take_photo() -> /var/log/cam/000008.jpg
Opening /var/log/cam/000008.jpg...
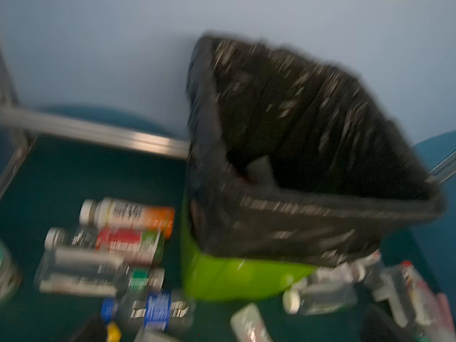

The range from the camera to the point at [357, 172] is 0.409 m.
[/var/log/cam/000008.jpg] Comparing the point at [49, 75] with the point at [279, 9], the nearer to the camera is the point at [279, 9].
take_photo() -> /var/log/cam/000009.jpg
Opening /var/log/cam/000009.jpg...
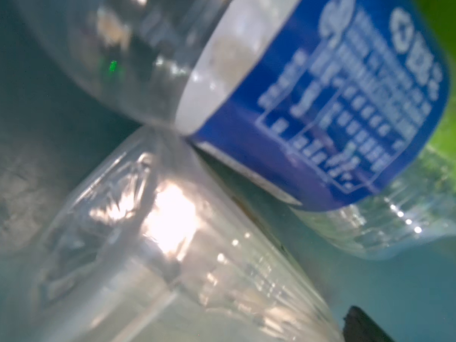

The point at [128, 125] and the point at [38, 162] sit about 0.032 m from each other.
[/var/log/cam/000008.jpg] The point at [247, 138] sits 0.518 m from the camera.
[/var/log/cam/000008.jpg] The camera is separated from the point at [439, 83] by 0.573 m.
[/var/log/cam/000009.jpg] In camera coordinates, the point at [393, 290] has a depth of 0.178 m.
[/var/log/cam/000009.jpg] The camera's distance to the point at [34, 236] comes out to 0.094 m.
